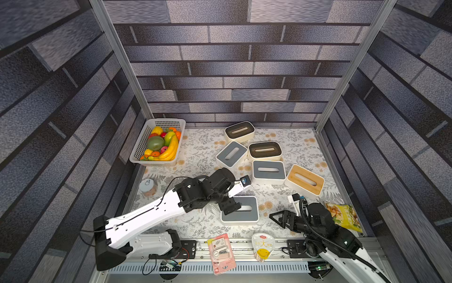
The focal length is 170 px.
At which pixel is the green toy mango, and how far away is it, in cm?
(155, 143), 103.0 cm
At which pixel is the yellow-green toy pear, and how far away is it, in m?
(168, 135), 1.077 m
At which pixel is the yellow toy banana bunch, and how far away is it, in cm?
(169, 155), 97.9 cm
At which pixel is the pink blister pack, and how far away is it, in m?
(221, 254), 0.723 m
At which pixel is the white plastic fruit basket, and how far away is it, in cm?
(158, 142), 104.1 cm
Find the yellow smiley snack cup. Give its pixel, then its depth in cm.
(263, 244), 68.9 cm
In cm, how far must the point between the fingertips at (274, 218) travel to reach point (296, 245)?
16.5
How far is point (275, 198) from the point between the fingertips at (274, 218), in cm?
17.1
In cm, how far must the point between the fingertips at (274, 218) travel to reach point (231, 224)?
20.8
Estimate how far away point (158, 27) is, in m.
0.786
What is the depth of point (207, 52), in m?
0.880
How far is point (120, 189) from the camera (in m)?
0.886
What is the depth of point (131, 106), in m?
0.983
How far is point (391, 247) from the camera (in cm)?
71.5
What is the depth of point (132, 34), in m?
0.807
